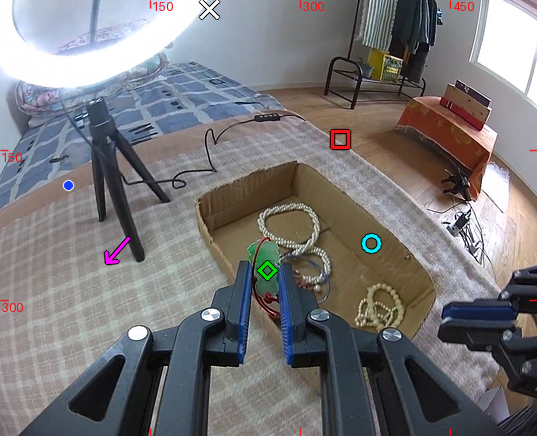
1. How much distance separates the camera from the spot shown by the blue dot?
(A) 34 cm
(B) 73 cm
(A) 34 cm
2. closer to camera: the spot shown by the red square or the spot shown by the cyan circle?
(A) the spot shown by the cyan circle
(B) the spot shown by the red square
(A) the spot shown by the cyan circle
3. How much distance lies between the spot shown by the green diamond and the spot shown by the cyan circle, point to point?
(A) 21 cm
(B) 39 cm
(A) 21 cm
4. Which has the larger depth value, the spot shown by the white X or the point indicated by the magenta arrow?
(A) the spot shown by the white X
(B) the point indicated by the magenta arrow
(A) the spot shown by the white X
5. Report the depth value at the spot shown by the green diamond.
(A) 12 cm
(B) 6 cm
(A) 12 cm
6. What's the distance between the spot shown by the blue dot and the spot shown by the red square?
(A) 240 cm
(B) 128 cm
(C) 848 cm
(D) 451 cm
(B) 128 cm
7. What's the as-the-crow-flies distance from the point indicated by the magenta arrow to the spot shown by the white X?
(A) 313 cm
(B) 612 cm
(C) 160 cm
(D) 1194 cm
(C) 160 cm
